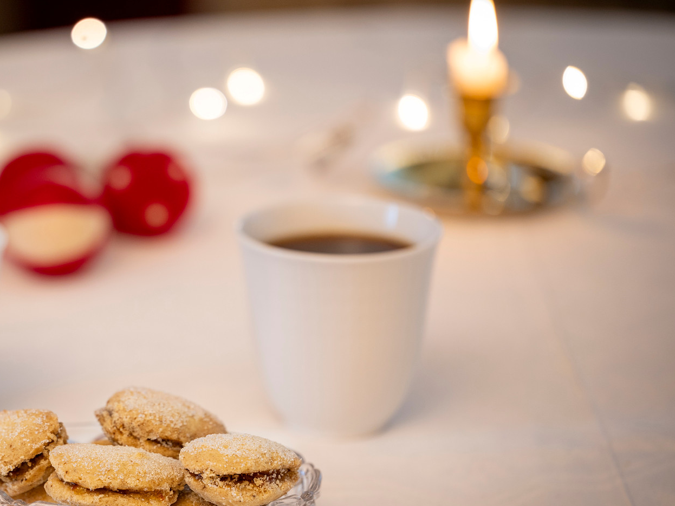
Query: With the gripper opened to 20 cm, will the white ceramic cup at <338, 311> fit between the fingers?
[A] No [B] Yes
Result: B
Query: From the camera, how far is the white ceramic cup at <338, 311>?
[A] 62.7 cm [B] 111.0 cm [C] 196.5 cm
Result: A
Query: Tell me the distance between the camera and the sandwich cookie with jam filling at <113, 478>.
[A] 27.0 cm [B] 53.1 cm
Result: B
